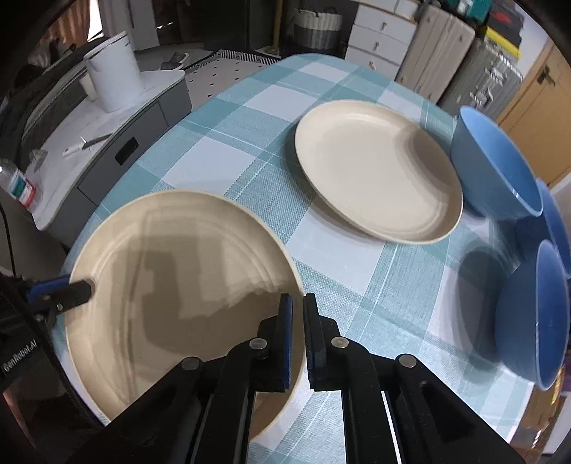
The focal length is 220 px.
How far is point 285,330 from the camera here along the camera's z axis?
0.09m

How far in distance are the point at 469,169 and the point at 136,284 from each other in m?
0.34

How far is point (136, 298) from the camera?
13.7cm

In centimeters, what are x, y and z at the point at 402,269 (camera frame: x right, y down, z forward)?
(9.6, 2.0, 17.9)

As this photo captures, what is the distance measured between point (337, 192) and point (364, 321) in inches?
4.62

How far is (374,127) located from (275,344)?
275mm

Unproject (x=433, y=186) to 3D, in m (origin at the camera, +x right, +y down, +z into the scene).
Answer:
(0.162, -0.072, 0.214)

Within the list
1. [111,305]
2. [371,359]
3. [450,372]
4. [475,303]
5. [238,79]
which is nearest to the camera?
[371,359]

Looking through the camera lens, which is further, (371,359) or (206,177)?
(206,177)

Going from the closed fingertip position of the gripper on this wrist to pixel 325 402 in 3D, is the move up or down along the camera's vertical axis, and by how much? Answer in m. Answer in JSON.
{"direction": "down", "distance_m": 0.083}

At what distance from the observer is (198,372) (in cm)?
6.2

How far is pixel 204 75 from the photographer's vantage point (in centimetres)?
98.7

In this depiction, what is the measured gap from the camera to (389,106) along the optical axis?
0.897ft

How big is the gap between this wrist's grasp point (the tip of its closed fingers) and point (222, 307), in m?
0.06

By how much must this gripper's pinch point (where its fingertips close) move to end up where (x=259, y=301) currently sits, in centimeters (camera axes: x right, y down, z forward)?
(-2.5, 0.1, 1.5)

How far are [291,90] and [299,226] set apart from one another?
0.727ft

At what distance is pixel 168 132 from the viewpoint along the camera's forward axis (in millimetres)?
210

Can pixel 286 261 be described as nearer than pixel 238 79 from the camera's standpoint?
Yes

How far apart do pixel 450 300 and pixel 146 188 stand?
0.33 m

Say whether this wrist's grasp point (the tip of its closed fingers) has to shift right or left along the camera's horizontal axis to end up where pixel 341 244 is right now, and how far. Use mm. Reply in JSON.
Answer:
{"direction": "right", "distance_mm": 38}

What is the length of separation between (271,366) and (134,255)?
0.489ft

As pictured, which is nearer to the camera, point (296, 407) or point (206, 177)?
point (296, 407)

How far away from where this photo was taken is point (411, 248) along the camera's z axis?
0.19 m

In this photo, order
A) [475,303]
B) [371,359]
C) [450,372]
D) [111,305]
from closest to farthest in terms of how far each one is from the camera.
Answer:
[371,359], [111,305], [450,372], [475,303]

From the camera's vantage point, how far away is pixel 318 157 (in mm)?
204

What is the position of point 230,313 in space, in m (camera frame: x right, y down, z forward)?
(-0.045, 0.046, 0.143)

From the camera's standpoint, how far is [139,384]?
4.49 inches
